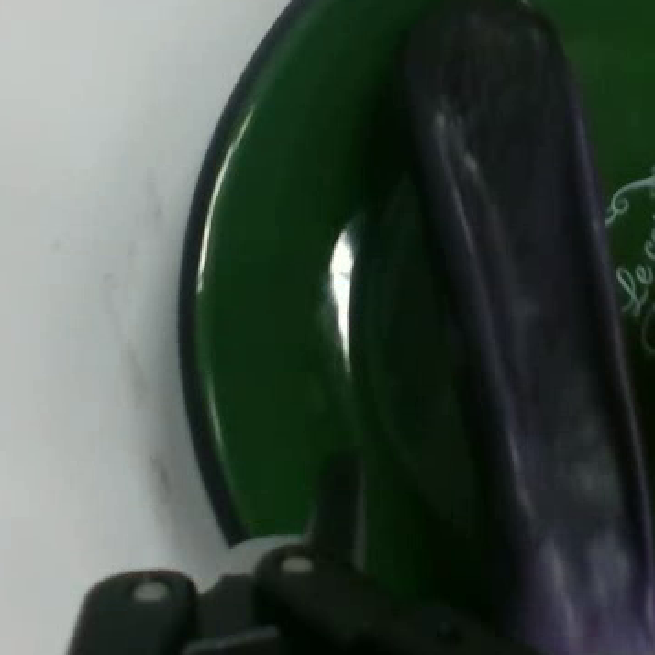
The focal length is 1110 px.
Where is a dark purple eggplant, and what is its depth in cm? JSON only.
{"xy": [505, 175], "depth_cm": 23.3}
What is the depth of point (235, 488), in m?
0.234
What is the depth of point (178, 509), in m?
0.260
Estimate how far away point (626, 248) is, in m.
0.257
